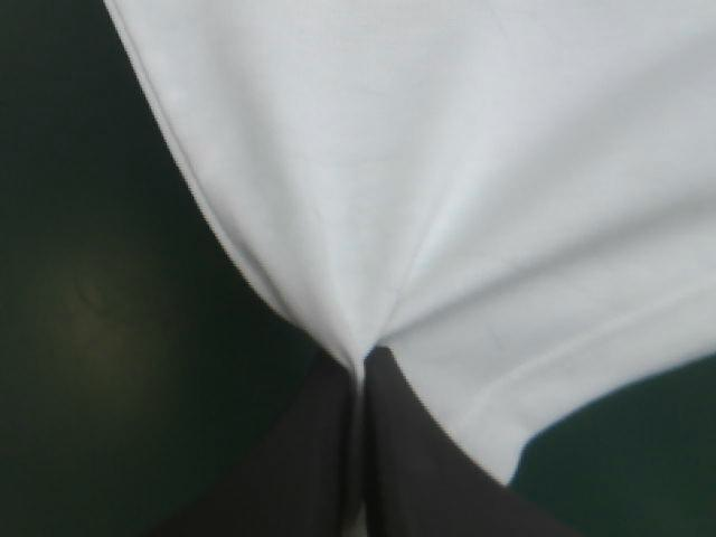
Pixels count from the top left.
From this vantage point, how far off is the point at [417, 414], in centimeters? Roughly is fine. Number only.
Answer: 9
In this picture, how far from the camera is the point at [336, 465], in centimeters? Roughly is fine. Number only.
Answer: 7
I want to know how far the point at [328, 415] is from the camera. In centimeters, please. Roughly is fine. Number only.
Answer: 9
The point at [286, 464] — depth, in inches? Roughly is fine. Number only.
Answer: 3
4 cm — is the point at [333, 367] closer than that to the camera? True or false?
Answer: false
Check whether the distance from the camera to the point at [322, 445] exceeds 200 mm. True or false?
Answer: false
